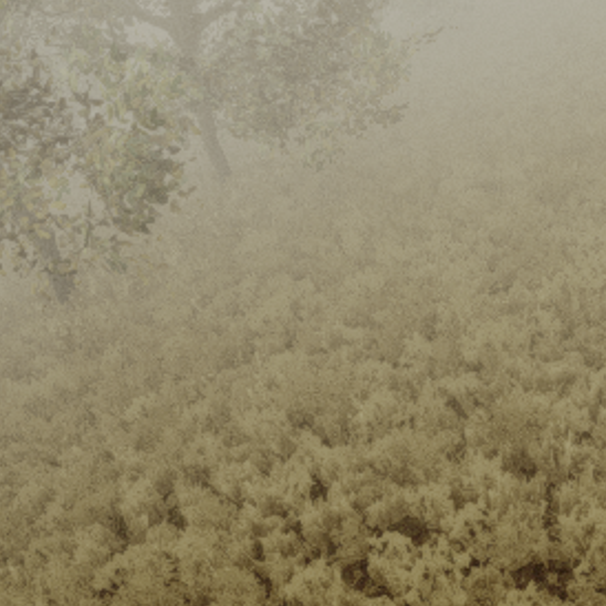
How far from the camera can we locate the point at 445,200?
1159 centimetres

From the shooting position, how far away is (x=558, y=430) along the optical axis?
575cm

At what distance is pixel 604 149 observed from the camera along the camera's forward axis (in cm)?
1161

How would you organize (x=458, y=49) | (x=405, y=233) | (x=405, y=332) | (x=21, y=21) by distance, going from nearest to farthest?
(x=405, y=332) < (x=405, y=233) < (x=21, y=21) < (x=458, y=49)

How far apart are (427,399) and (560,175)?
18.4 feet

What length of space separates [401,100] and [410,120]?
8.20 feet

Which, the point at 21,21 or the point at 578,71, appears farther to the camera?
the point at 21,21

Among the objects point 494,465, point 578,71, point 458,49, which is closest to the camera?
point 494,465

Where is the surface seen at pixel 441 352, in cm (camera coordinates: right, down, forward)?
(147, 57, 756)

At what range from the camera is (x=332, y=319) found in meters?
9.47

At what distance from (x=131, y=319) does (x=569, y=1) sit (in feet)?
66.1

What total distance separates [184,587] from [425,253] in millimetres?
6688

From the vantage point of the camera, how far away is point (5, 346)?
1198 centimetres

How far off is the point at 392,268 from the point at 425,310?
1648 millimetres

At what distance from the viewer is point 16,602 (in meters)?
5.89

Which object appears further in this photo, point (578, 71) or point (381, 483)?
point (578, 71)

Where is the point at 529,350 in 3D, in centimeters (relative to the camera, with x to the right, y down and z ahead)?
(251, 57, 786)

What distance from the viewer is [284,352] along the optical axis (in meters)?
9.50

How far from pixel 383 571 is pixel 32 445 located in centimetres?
554

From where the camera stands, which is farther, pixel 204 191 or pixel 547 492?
pixel 204 191

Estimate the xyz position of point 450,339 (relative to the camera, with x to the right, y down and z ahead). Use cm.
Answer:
(171, 47, 829)

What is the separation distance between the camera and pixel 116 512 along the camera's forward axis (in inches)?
295

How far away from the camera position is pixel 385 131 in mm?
18861
